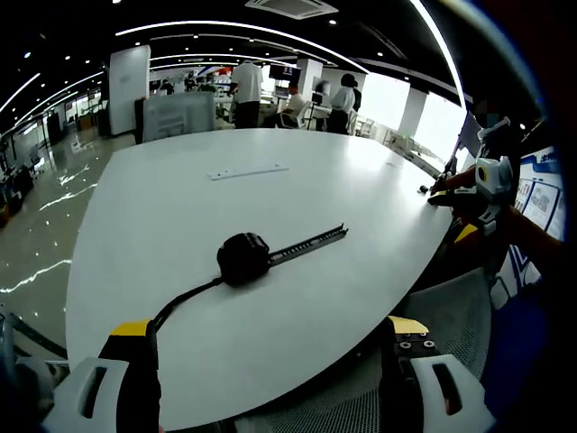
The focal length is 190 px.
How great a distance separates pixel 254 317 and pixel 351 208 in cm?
41.8

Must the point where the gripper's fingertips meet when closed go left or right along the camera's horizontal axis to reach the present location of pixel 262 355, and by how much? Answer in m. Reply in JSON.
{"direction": "left", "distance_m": 0.024}

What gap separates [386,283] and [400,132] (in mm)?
5339

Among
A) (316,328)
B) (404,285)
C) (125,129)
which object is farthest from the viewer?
(125,129)

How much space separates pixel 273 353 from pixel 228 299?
0.374 feet

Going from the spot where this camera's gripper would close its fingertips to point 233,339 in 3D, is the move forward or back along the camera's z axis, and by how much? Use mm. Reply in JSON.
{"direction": "forward", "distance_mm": 129}

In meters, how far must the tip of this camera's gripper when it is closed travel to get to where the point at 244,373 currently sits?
0.179

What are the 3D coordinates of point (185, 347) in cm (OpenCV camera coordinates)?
(-13.5, 17.6, 21.8)

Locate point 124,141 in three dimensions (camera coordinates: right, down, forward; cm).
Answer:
(-338.5, -193.2, 291.9)

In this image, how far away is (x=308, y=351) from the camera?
0.245 metres

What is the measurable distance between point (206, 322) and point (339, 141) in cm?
126.8

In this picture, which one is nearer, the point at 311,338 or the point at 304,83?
the point at 311,338

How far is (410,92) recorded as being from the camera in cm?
317.6

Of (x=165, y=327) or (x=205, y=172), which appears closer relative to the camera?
(x=165, y=327)

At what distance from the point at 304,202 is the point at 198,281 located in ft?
1.135

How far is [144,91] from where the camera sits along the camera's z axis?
3148mm

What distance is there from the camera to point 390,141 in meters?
3.807

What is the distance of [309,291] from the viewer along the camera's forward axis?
12.74 inches

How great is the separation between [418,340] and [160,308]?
0.333m

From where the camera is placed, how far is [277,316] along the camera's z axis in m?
0.284

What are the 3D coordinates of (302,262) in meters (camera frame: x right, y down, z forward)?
(0.050, 0.067, 0.371)

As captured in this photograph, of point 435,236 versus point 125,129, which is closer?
point 435,236

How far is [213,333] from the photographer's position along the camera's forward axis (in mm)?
245

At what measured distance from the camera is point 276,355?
0.235 m

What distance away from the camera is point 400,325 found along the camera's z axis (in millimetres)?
82

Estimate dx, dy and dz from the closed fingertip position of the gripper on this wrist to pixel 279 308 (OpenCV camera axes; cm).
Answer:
(0.1, 7.4, 17.8)

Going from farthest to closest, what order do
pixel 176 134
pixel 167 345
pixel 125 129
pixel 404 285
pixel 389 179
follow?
pixel 125 129
pixel 176 134
pixel 389 179
pixel 404 285
pixel 167 345
